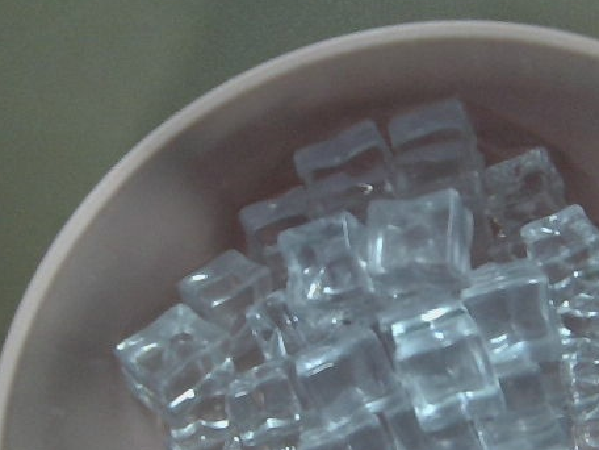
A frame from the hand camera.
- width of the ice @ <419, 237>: 2.8 cm
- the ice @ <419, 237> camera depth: 15.9 cm
